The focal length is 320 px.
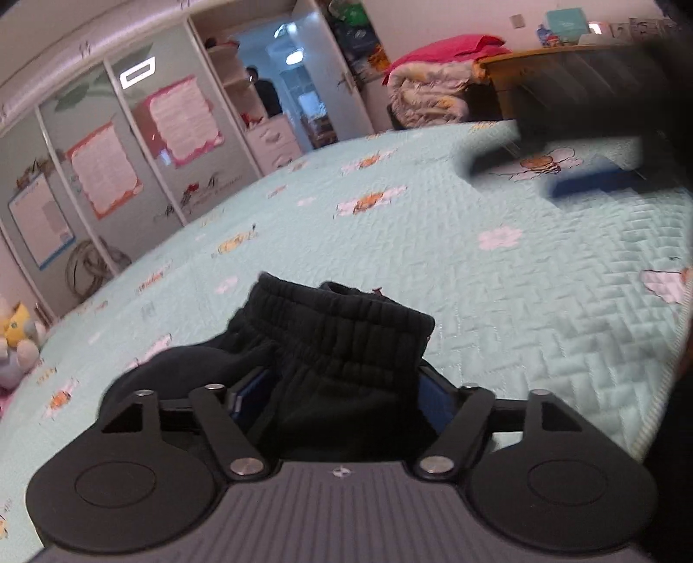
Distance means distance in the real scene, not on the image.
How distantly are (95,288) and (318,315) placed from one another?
253.1 centimetres

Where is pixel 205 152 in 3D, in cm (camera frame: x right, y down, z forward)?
(-99.8, -103.9, 204.2)

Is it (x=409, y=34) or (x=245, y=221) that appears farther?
(x=409, y=34)

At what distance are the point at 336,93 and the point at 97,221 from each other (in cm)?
228.7

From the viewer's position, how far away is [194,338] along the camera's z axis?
414 mm

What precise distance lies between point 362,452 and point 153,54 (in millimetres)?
2704

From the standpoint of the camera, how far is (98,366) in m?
0.495

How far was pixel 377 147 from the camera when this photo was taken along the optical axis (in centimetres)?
101.5

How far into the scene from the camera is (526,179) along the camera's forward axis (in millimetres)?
406

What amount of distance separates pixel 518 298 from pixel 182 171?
237.0cm

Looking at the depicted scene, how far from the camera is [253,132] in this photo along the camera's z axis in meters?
2.158

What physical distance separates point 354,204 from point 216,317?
33.9 cm

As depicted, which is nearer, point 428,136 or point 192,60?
point 428,136

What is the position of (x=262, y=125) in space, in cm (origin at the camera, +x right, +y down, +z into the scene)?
(-60.5, -129.2, 217.1)

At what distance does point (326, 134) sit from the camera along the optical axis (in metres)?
4.527

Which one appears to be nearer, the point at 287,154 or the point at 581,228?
the point at 581,228

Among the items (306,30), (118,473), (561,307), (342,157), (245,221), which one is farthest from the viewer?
(306,30)

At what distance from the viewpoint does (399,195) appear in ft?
1.806

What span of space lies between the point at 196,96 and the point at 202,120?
204 millimetres

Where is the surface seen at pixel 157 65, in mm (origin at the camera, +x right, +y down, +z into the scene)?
(-1346, -1672, 1605)

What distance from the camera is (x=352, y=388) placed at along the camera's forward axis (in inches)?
5.49

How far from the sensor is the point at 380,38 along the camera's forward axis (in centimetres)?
199.0

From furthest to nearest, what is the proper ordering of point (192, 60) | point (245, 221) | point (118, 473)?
point (192, 60) > point (245, 221) > point (118, 473)
